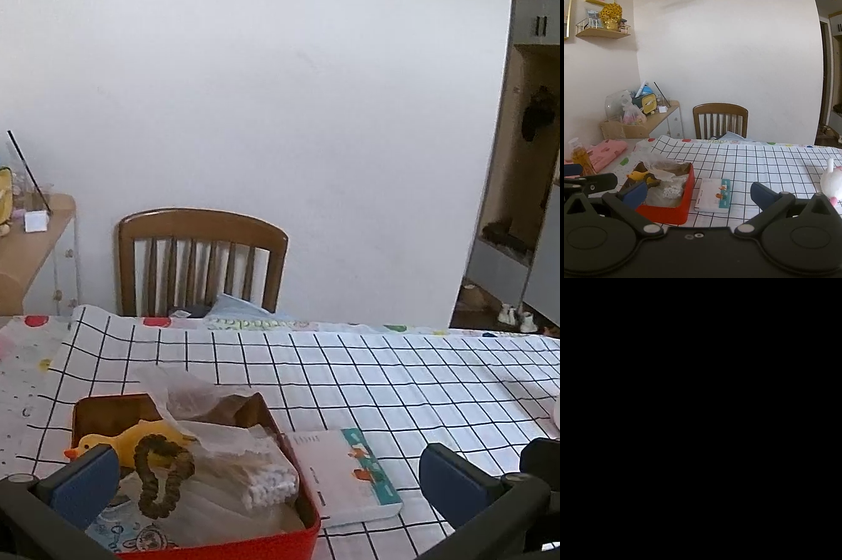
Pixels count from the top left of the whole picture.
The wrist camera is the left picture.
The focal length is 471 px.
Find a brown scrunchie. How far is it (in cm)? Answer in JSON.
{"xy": [163, 474], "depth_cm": 35.1}
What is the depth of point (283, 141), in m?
1.23
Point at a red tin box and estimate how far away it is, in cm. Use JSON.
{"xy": [275, 552], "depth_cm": 31.1}
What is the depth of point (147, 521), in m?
0.33
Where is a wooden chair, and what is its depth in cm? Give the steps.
Pixel: (200, 260)
Endpoints: (115, 262), (284, 262)
Size in pixels = 284 - 115 = 169 px
Real size ≈ 45.7 cm
Distance from the camera = focal length · real size / size in pixels = 471 · 45.7 / 169 = 127.4 cm
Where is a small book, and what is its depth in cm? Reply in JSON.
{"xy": [350, 477], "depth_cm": 42.1}
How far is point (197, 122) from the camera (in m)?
1.15
